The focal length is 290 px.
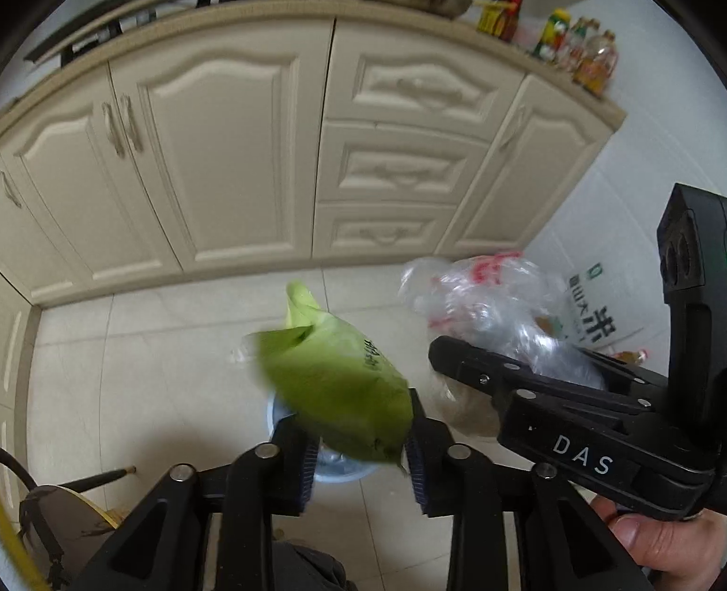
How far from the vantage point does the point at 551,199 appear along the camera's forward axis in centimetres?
60.0

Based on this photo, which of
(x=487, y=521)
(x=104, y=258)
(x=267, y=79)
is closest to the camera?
(x=487, y=521)

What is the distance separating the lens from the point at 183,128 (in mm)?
363

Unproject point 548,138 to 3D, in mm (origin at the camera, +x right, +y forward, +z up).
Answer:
(358, 447, 310)

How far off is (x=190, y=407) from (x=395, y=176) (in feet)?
2.294

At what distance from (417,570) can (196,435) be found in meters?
0.625

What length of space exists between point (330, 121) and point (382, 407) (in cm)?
44.7

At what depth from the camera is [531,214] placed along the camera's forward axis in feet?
2.122

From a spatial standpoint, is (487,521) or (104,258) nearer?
(487,521)

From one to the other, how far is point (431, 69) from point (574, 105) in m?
0.296

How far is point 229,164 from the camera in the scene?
448mm

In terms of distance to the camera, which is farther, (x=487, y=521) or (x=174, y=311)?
(x=174, y=311)

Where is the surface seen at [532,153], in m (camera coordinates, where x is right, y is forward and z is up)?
(0.333, 0.482, 0.285)

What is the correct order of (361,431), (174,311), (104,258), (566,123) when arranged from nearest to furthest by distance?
1. (361,431)
2. (566,123)
3. (104,258)
4. (174,311)

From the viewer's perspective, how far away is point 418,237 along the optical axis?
693mm

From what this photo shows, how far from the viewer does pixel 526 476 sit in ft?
0.221

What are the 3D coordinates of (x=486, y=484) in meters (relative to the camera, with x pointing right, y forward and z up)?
(0.032, 0.063, -0.048)

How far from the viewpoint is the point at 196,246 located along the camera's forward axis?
606 mm

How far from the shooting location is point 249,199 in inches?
20.81

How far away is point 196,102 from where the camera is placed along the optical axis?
1.089ft

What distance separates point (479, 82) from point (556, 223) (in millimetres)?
523

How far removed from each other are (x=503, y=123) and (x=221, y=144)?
477mm

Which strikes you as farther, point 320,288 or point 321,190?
point 320,288
